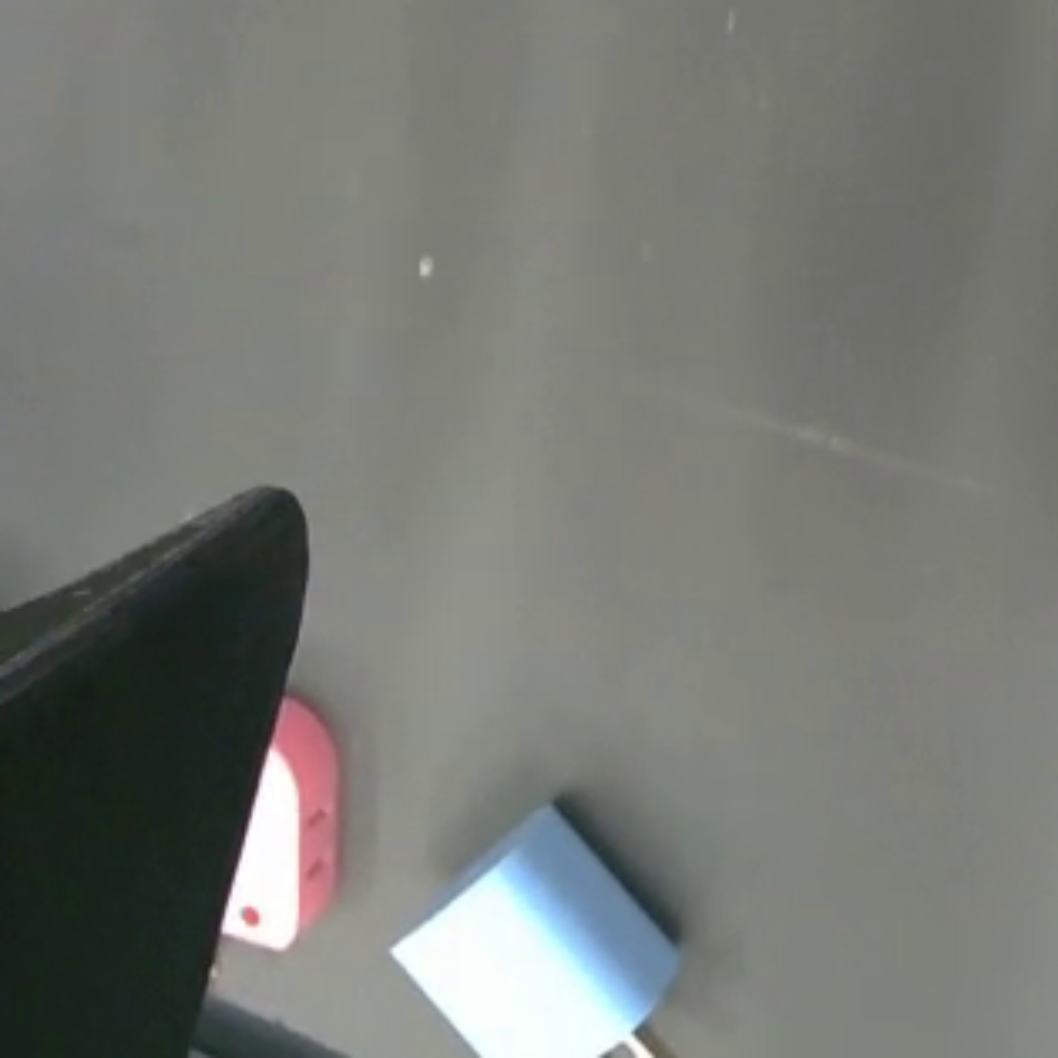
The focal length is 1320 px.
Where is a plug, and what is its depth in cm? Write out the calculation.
Position in the image: (539, 952)
Endpoints: (468, 875), (620, 1049)
Size in the image = √((620 - 468)² + (1049 - 875)²) = 231 px
Real size ≈ 4.5 cm
Depth = focal length · real size / size in the image = 1320 · 4.5 / 231 = 25.7 cm
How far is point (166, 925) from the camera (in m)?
0.111
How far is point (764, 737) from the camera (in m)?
0.262
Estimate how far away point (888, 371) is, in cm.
24.1
